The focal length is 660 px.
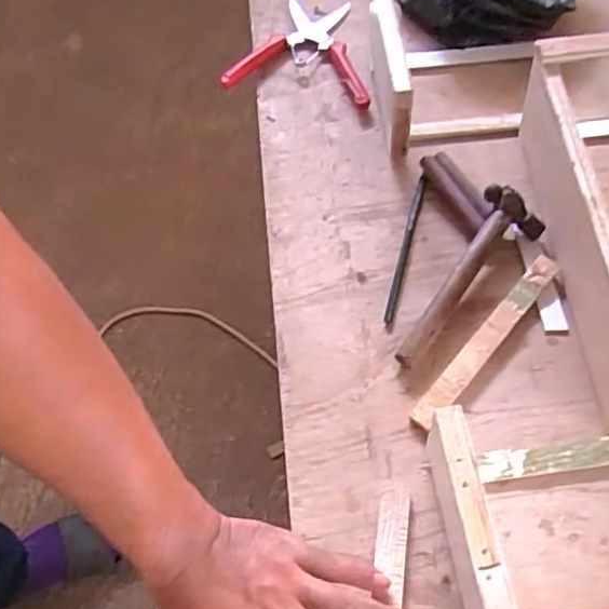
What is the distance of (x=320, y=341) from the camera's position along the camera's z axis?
55.0 cm

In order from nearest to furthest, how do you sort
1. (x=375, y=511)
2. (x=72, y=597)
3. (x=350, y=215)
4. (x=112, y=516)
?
(x=112, y=516), (x=375, y=511), (x=350, y=215), (x=72, y=597)

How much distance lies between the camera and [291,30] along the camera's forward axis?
705mm

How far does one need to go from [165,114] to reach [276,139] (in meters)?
1.170

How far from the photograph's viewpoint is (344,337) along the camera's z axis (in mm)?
551

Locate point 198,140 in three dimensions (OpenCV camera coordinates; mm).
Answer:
(-265, -416, 1684)

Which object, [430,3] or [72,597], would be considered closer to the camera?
[430,3]

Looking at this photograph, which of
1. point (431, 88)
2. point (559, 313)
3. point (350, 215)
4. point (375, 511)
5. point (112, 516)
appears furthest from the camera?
point (431, 88)

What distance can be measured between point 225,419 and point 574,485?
859mm

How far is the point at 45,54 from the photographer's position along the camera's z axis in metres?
1.815

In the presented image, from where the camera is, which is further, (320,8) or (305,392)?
(320,8)

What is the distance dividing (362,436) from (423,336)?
0.093 metres

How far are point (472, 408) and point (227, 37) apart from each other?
4.905ft

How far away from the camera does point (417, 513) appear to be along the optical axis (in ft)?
1.575

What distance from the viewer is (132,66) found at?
178.9 cm

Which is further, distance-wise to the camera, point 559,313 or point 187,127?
point 187,127

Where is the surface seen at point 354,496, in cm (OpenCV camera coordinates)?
(3.8, 14.1, 48.8)

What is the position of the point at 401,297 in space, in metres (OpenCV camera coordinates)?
(0.084, -0.006, 0.560)

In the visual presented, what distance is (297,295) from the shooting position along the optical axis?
57.2cm

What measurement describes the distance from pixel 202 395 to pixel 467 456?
0.926 m

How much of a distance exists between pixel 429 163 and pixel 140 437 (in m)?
0.357

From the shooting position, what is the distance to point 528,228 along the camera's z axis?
0.571 meters

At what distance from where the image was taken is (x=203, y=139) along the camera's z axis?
1675 millimetres
